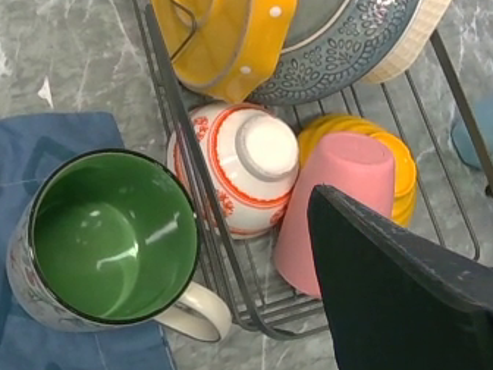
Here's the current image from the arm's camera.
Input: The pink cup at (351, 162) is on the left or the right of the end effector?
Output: right
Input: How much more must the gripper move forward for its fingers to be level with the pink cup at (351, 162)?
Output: about 14.3 centimetres
